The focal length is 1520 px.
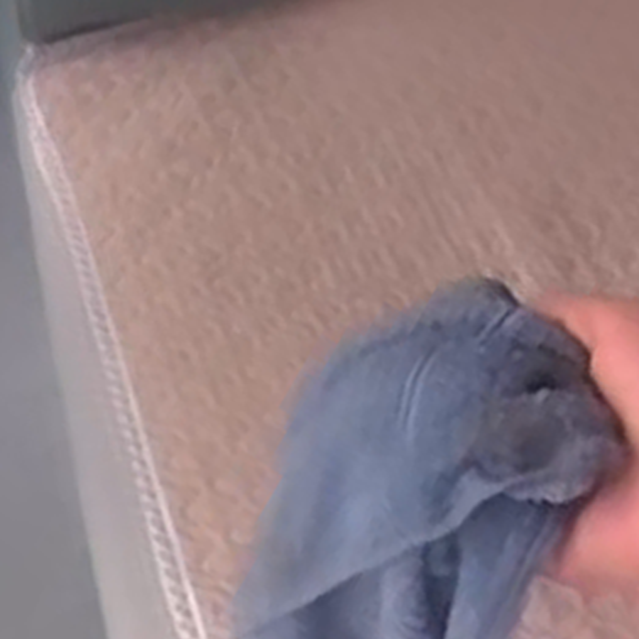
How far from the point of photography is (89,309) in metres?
1.160

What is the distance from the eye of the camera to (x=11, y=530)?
4.870 ft

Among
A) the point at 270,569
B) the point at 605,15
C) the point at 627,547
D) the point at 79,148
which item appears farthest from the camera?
the point at 605,15

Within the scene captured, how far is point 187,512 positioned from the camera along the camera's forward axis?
3.424ft

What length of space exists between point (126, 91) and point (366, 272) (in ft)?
0.942

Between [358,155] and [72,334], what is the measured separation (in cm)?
28.1

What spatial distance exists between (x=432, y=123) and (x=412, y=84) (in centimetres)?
5.5

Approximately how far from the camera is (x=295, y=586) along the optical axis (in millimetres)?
562

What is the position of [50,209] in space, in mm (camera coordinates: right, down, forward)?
(-221, -91, 1242)

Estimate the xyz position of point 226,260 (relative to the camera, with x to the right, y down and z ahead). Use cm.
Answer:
(-7.2, -4.5, 118.2)

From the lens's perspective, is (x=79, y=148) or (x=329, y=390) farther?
(x=79, y=148)

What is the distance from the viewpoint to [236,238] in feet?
3.934

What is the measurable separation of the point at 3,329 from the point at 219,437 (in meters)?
0.534

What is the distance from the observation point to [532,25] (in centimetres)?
138.1

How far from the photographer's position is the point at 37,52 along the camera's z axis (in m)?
1.375

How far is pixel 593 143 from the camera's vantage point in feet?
4.283

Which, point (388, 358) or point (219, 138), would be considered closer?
point (388, 358)

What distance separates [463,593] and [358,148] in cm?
78.6

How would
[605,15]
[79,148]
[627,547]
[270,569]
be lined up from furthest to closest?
[605,15]
[79,148]
[270,569]
[627,547]

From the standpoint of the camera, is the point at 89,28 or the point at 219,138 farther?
the point at 89,28

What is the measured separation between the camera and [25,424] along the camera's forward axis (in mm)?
1522

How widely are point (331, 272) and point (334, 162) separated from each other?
10.9 cm

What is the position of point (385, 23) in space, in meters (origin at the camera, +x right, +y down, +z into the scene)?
(0.057, -0.263, 1.391)
